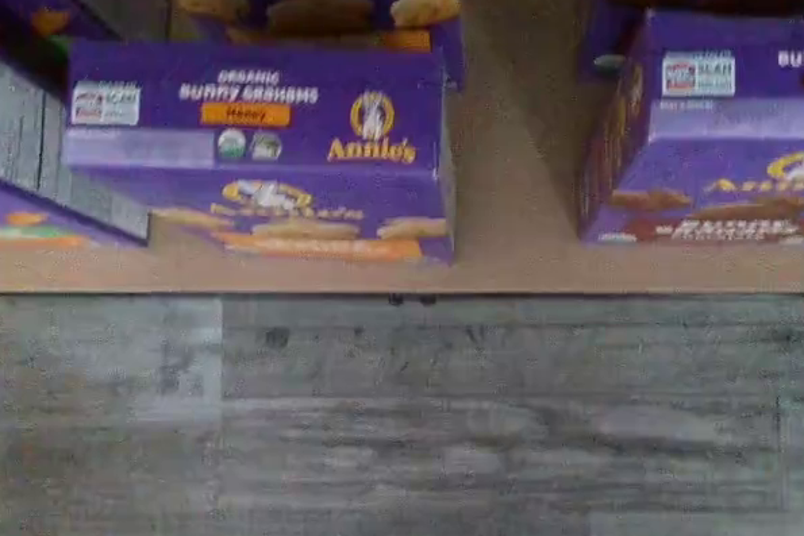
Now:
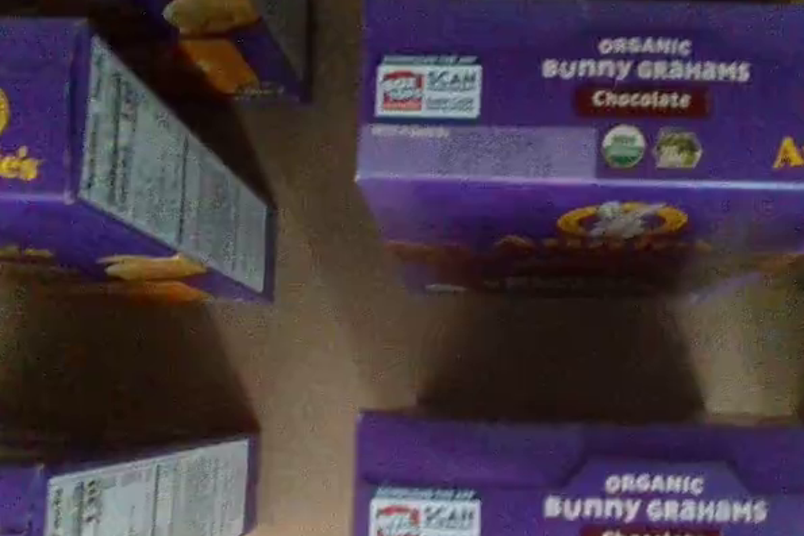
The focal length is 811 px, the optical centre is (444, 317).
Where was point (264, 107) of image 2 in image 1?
out of view
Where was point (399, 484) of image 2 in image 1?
[679, 54]
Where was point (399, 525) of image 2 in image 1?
[680, 80]
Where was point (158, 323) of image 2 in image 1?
hidden
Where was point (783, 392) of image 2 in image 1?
out of view
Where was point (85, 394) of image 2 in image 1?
hidden
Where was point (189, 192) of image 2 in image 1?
out of view
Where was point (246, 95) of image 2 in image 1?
out of view
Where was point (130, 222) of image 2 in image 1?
out of view
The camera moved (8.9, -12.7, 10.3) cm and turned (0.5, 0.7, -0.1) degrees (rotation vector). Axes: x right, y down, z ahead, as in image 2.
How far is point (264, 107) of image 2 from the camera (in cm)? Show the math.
In image 1: out of view, so can't triangulate
Estimated depth ≈ 40.6 cm
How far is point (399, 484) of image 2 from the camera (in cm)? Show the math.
In image 1: (679, 54)
Lens distortion: small
Corrected for the turn = (679, 54) rotated by (-0.5, -0.7, 0.1) degrees = (668, 63)
Disparity in y = 63 - 484 = -421 px
Pixels from centre = 63 - 317 = -254 px
Depth = (focal length · move down - pixels from centre · move ahead) / disparity = (811 · (-12.7) - (-254) · 10.3) / (-421) = (-10299.7 - (-2616.2)) / (-421) = -7683.5 / (-421) = 18.3 cm
